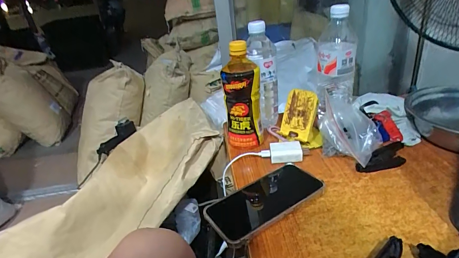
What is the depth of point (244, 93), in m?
0.505
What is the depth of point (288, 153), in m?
0.499
